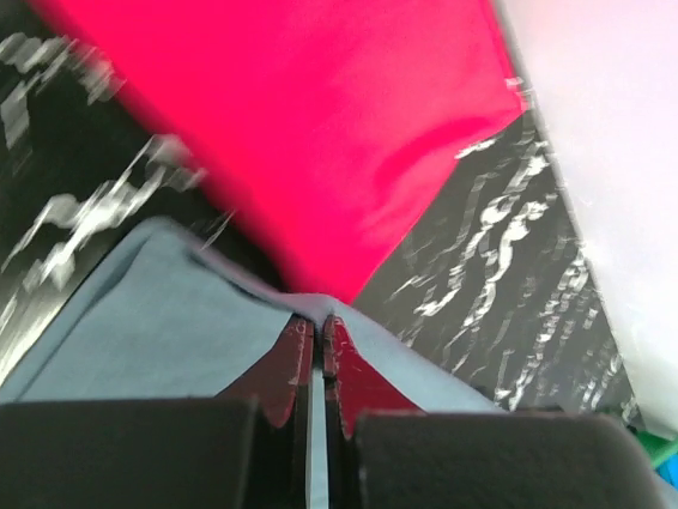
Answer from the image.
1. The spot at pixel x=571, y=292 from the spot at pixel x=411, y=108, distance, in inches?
13.5 inches.
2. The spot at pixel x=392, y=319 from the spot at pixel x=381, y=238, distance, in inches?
2.9 inches.
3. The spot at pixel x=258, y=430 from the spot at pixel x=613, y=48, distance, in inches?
15.6 inches.
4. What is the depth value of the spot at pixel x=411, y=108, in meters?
0.285 meters.
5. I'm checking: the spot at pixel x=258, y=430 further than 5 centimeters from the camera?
No.
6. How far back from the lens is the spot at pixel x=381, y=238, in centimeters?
29.7 centimeters.
